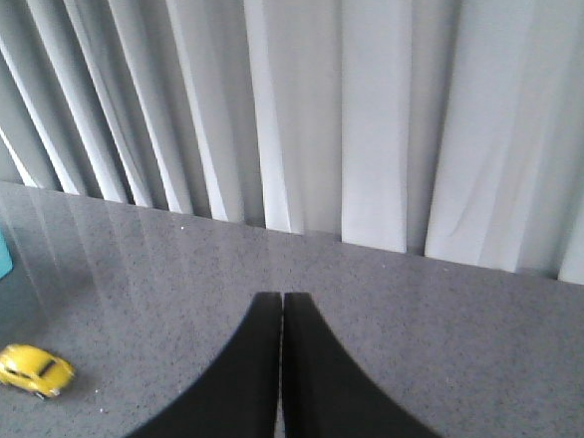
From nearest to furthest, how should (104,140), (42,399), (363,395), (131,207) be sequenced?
(363,395) < (42,399) < (104,140) < (131,207)

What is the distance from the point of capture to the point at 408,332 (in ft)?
2.137

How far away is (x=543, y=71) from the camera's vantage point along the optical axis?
1.785ft

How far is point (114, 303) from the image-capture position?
73.5 cm

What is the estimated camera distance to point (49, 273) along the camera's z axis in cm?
80.2

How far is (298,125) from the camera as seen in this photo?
0.726m

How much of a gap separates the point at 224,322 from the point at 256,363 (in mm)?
621

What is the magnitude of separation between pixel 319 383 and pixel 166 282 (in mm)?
708

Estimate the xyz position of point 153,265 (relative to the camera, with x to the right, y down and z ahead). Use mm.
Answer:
(-221, 74, 785)

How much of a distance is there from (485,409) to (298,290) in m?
0.285

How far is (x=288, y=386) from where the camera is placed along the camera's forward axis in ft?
0.315

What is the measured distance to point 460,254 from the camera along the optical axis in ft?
2.415

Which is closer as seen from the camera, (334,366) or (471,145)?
(334,366)

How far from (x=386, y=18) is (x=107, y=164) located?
1.846 ft

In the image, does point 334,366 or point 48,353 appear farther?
point 48,353

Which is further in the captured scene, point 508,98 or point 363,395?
point 508,98

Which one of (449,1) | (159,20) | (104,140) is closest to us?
(449,1)

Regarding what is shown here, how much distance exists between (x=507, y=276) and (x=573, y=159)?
0.632 feet

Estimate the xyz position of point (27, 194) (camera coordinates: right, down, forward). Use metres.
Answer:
(-0.540, -0.050, 0.997)

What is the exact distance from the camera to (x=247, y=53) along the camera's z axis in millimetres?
689

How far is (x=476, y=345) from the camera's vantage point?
62.9cm

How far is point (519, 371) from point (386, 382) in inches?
6.23

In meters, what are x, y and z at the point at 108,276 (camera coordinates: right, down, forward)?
(-0.294, 0.092, 0.785)
